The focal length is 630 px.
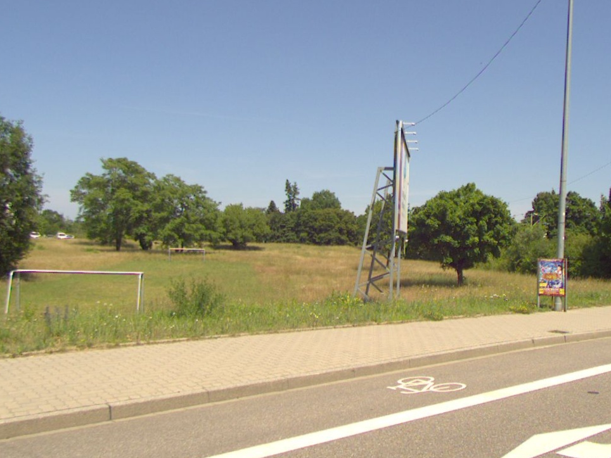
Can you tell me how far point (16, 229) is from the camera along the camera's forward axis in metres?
46.7

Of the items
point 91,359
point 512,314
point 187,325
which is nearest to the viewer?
point 91,359

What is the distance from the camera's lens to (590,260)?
54200mm

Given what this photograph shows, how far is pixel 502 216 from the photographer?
4245 centimetres

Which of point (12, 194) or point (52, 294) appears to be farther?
point (12, 194)

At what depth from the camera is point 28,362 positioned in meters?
7.19

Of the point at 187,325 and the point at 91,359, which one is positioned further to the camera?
the point at 187,325

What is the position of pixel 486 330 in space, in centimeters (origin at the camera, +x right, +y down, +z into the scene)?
(311, 167, 1065)

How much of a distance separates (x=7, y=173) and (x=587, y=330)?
4690 cm

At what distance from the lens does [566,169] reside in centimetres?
1507

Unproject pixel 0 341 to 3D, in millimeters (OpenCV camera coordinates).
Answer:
(-3703, 1331, 7739)

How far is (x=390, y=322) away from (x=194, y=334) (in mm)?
3919

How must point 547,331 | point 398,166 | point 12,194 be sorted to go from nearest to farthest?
1. point 547,331
2. point 398,166
3. point 12,194

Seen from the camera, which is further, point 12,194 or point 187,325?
point 12,194

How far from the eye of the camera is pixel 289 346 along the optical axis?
28.3 feet

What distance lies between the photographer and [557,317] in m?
13.1

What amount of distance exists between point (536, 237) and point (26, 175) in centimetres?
5055

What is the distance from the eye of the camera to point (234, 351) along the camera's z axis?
8102mm

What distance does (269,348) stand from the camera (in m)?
8.46

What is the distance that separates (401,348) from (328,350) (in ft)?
3.52

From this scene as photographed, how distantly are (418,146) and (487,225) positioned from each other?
13.3m

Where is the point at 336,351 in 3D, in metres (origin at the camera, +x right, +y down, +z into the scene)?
(0.41, 1.58, 8.28)

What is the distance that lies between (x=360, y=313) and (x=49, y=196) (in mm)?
43282
